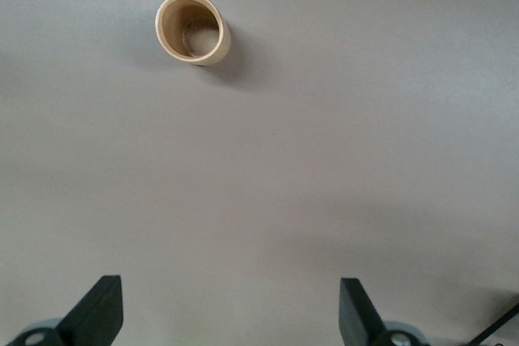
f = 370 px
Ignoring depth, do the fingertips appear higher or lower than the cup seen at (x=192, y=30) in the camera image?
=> In the camera image, the fingertips appear lower than the cup seen at (x=192, y=30).
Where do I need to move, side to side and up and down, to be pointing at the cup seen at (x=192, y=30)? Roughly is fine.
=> Move 0.08 m left and 0.19 m up.
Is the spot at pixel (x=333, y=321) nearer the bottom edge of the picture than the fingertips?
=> Yes.
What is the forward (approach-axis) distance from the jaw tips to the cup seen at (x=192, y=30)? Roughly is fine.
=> Approximately 0.39 m.
